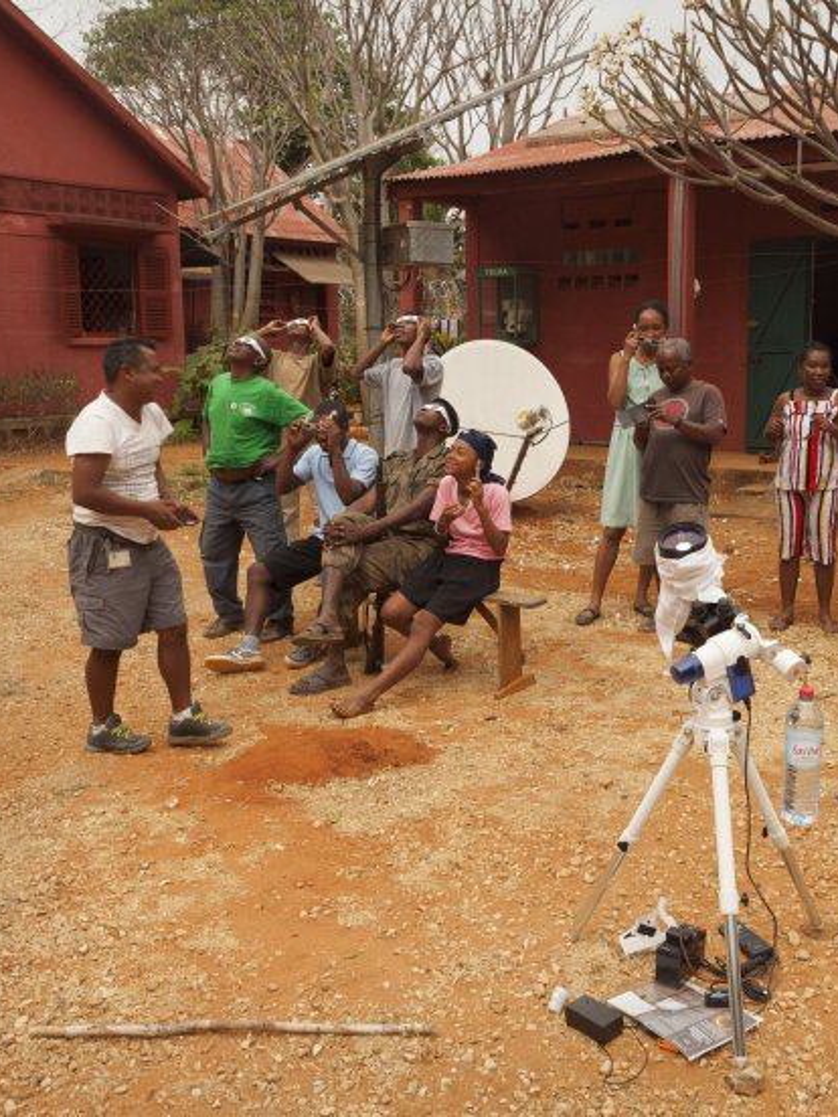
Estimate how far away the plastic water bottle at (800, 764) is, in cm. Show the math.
Endpoints: (806, 684), (799, 827)
Actual size ≈ 37.7 cm
Apparent size = √((806 - 799)² + (827 - 684)²) = 143 px
Focal length ≈ 1210 px
Depth = focal length × actual size / apparent size = 1210 × 37.7 / 143 = 319.0 cm
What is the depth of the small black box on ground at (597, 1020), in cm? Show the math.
Endpoints: (567, 1002), (620, 1035)
Actual size ≈ 15.6 cm
Apparent size = √((620 - 567)² + (1035 - 1002)²) = 62 px
Depth = focal length × actual size / apparent size = 1210 × 15.6 / 62 = 304.5 cm
